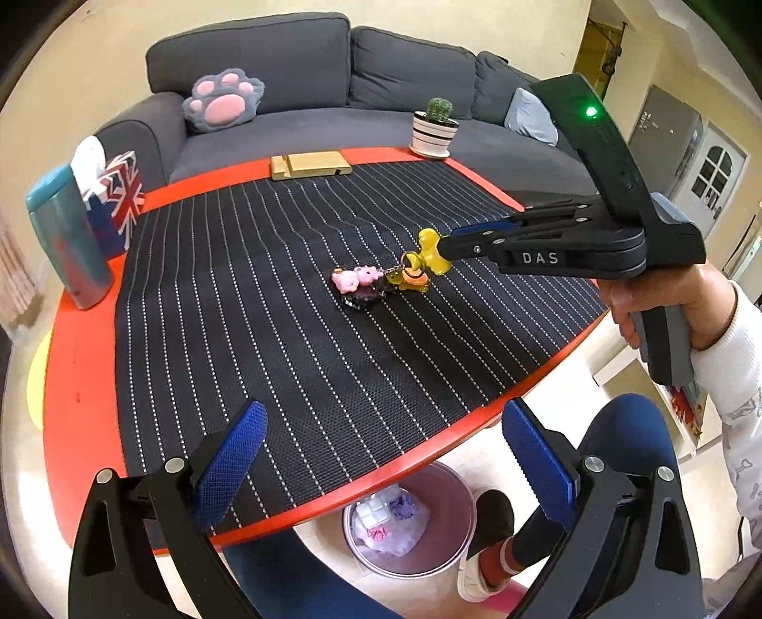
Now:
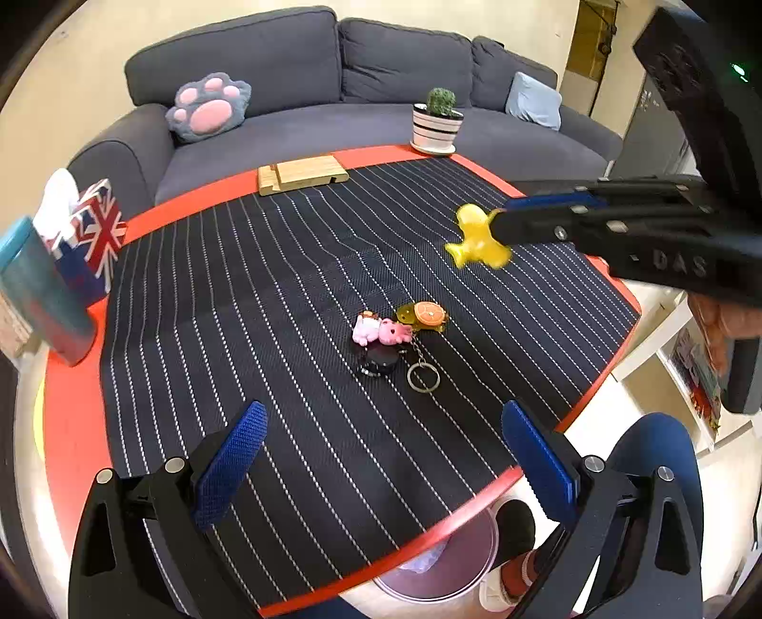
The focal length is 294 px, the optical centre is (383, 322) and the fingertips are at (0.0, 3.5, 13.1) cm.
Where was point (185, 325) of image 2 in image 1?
[202, 274]
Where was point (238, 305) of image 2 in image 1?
[252, 260]
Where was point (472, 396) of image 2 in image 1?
[450, 345]
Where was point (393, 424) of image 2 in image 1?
[381, 361]
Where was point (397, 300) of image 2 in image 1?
[387, 266]
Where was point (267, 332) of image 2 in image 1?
[275, 281]
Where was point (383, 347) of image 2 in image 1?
[369, 291]
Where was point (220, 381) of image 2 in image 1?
[231, 319]
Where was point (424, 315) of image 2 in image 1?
[410, 278]
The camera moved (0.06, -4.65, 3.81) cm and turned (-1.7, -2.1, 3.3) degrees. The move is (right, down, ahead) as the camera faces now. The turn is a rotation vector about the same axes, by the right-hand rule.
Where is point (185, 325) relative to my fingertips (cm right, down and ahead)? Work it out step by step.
Same point in image 1: (202, 274)
Lens distortion: too large to triangulate
Depth: about 21.1 cm
Right of the camera: about -17.1 cm
Down from the camera: about 0.3 cm
Offset = (right, down, depth) - fingertips = (-17.1, 0.3, 21.1) - (0.0, 3.5, 13.1) = (-17.1, -3.2, 8.0) cm
Between the fingers? no
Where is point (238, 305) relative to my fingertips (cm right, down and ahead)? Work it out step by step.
Same point in image 1: (252, 260)
Lens distortion: too large to triangulate
Depth: about 23.0 cm
Right of the camera: about -12.4 cm
Down from the camera: about -1.4 cm
Offset = (right, down, depth) - fingertips = (-12.4, -1.4, 23.0) - (0.0, 3.5, 13.1) = (-12.4, -4.9, 9.9) cm
Between the fingers? no
